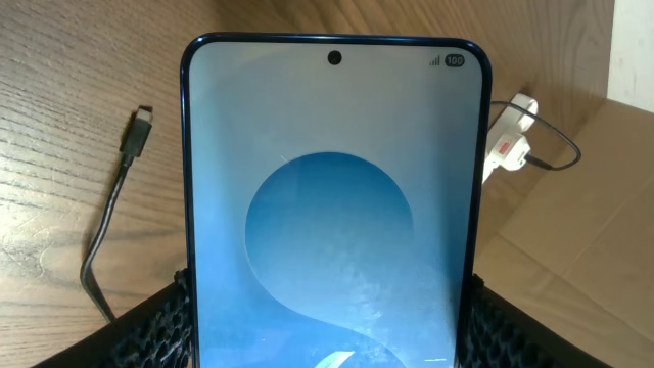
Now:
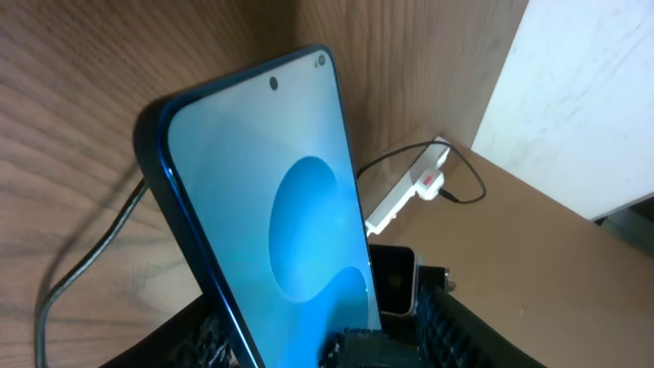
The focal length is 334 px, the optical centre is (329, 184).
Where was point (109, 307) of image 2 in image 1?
[149, 285]
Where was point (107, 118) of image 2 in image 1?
[70, 146]
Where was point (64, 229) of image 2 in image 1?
[79, 228]
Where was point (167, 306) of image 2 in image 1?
hidden
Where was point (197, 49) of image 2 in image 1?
[120, 80]
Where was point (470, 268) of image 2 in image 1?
[614, 248]
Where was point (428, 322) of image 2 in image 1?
on the gripper
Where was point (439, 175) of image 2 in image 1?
[519, 141]
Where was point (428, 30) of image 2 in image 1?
out of view
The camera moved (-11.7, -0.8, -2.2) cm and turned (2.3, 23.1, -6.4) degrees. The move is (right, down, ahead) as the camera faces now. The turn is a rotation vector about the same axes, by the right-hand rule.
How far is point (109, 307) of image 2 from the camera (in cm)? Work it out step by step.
Same point in image 1: (149, 285)
Lens distortion: small
Without the rotation = (149, 285) rotated by (-2.3, -23.1, 6.4) degrees = (-114, 307)
Parallax in x = -114 − 109 = -223 px
Pixels from centre = -114 − 329 = -443 px
Depth = (focal length × move right − pixels from centre × move ahead) ÷ parallax = (334 × (-11.7) − (-443) × (-2.2)) ÷ (-223) = (-3907.8 − 974.6) ÷ (-223) = -4882.4 ÷ (-223) = 21.9 cm
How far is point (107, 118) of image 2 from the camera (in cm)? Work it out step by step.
Same point in image 1: (70, 146)
Lens distortion: small
Without the rotation = (70, 146) rotated by (-2.3, -23.1, 6.4) degrees = (-255, 84)
Parallax in x = -255 − 107 = -362 px
Pixels from centre = -255 − 329 = -584 px
Depth = (focal length × move right − pixels from centre × move ahead) ÷ parallax = (334 × (-11.7) − (-584) × (-2.2)) ÷ (-362) = (-3907.8 − 1284.8) ÷ (-362) = -5192.6 ÷ (-362) = 14.3 cm
